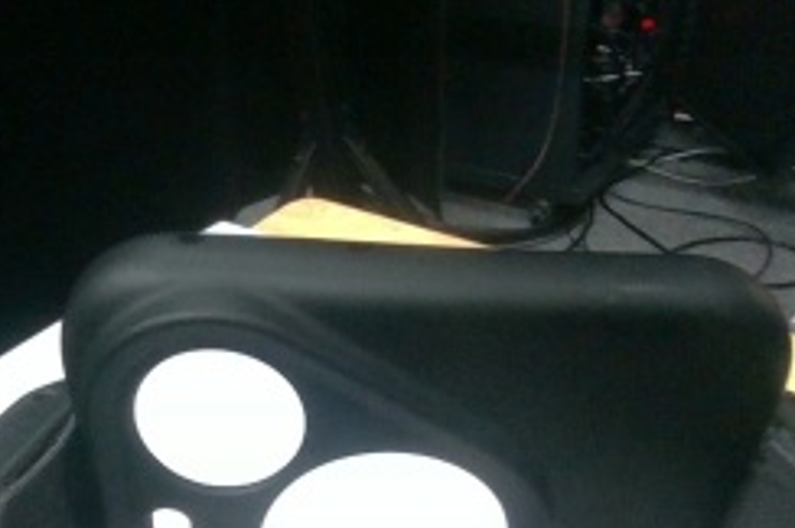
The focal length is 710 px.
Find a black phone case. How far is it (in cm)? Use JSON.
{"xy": [575, 373], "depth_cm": 7.3}
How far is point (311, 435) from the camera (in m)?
0.076
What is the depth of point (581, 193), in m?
1.633
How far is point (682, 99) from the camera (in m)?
1.840
